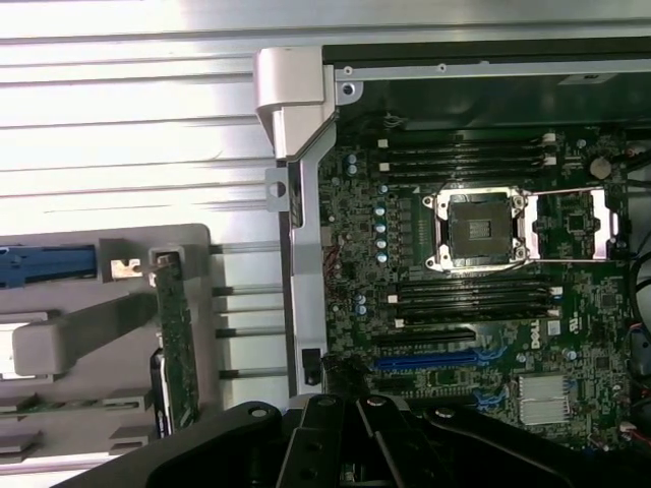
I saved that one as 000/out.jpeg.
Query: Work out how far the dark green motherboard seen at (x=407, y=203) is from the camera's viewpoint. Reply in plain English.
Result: 35.5 cm, roughly.
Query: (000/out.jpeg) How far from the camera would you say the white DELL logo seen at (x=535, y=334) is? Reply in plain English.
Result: 36.8 cm from the camera.
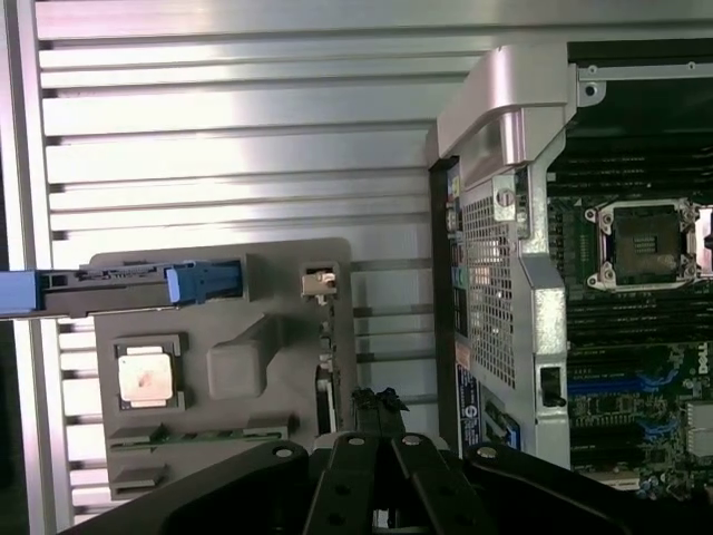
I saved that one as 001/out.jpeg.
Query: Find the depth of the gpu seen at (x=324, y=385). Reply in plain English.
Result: Somewhere near 30.3 cm.
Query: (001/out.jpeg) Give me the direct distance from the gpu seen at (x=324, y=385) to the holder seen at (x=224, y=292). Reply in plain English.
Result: Somewhere around 9.4 cm.
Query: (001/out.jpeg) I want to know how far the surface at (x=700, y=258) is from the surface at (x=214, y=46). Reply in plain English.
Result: I'd say 44.4 cm.
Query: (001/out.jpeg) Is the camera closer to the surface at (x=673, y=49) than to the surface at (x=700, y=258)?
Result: Yes
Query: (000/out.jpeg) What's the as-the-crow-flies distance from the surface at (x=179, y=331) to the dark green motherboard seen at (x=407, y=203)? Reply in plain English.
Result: About 22.1 cm.
